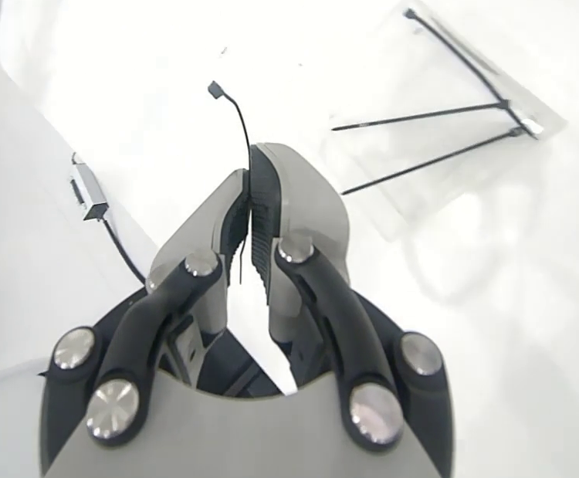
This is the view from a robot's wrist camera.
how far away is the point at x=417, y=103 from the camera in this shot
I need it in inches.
Around 8.0in.
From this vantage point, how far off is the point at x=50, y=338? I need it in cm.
Around 212.8cm.
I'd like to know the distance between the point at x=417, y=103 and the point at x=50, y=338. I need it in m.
Around 2.567m.
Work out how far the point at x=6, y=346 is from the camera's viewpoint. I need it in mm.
Around 2572mm.
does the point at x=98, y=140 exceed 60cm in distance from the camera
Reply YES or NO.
NO.
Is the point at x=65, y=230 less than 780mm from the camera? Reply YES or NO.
NO.
